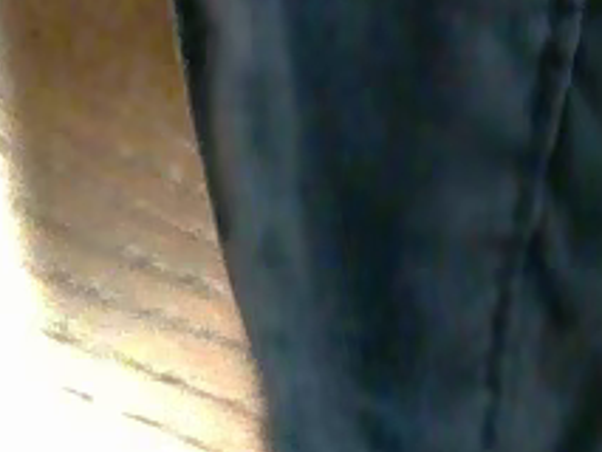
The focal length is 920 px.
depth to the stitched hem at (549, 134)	12.9 cm
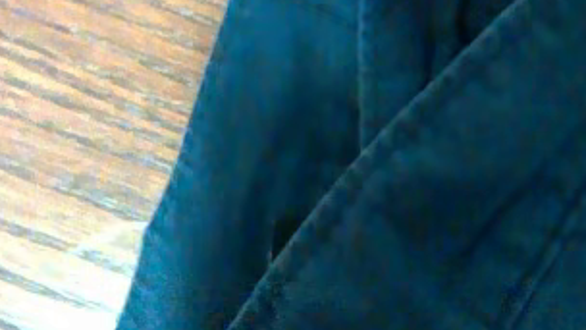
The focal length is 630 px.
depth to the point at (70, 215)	13.0 cm
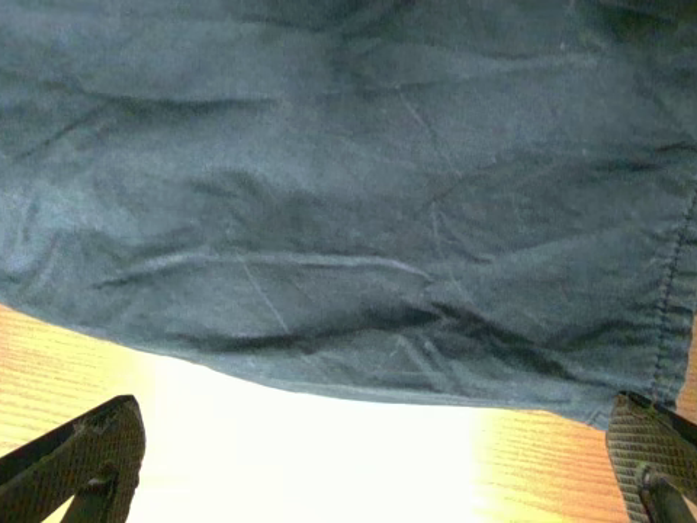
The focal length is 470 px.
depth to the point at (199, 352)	23.4 cm
